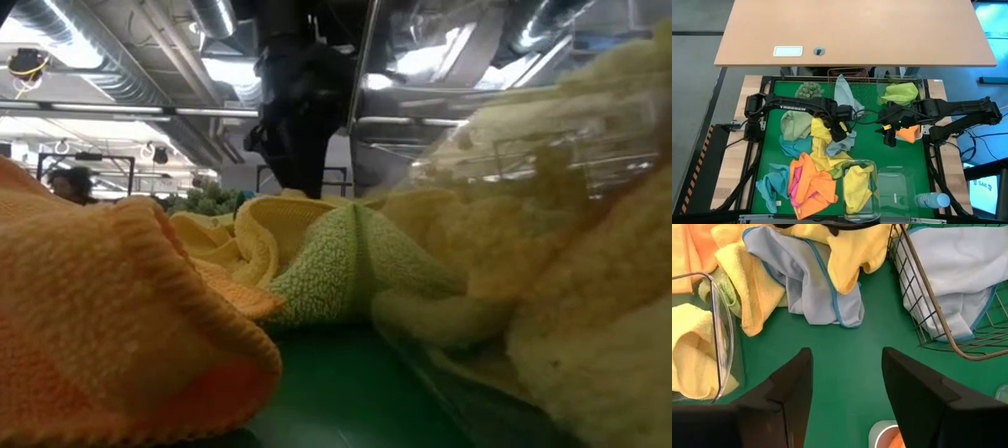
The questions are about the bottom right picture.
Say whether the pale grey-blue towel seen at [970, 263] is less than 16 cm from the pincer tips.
nope
